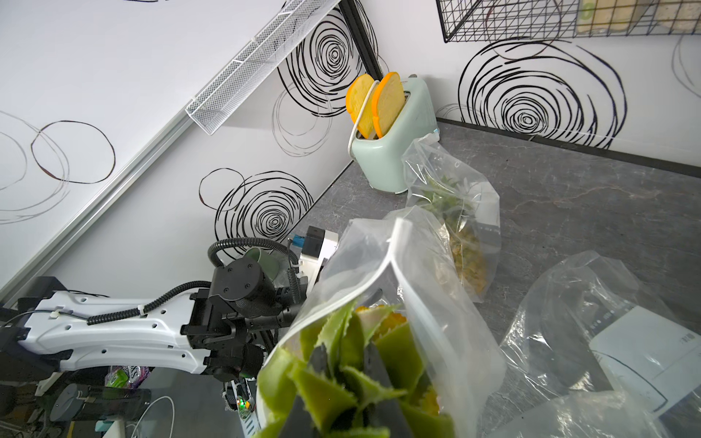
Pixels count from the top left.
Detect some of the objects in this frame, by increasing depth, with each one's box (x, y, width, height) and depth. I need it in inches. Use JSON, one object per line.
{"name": "toy bread slice", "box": [371, 72, 34, 66], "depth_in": 19.9}
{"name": "white mesh shelf", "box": [186, 0, 153, 135], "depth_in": 21.3}
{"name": "toy bread slice", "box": [346, 74, 29, 65], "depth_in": 21.3}
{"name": "mint green toaster", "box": [349, 77, 88, 116], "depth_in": 21.5}

